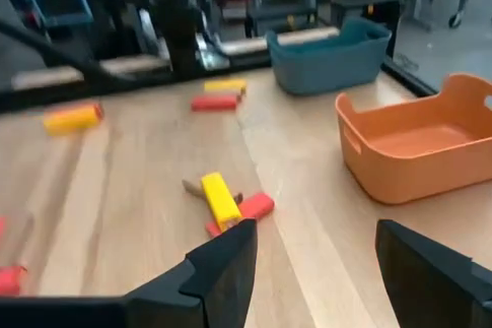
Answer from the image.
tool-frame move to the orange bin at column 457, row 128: right by 8.7 inches, down by 1.7 inches, forward by 13.8 inches
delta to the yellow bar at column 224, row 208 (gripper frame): left by 3.0 inches, down by 3.7 inches, forward by 8.1 inches
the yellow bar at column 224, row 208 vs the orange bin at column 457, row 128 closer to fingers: the yellow bar
